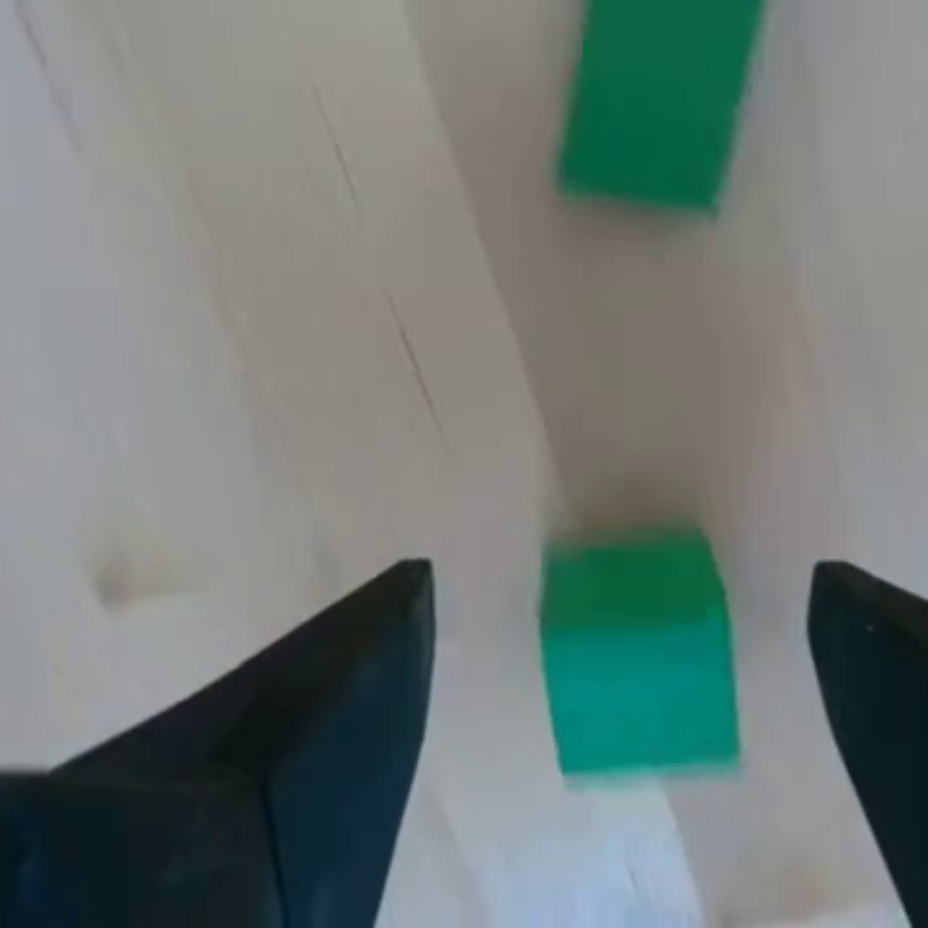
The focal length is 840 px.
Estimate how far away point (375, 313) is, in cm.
14.6
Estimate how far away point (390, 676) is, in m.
0.085
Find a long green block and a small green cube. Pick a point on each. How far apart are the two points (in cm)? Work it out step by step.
Long green block: pixel (658, 101), depth ≈ 12.1 cm
Small green cube: pixel (635, 650), depth ≈ 12.4 cm
Offset across the image ≈ 8.1 cm
Depth offset = 12.4 − 12.1 = 0.3 cm
Distance = √(offset across the image² + depth offset²) = √(8.1² + 0.3²) = 8.1 cm
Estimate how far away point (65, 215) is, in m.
0.142
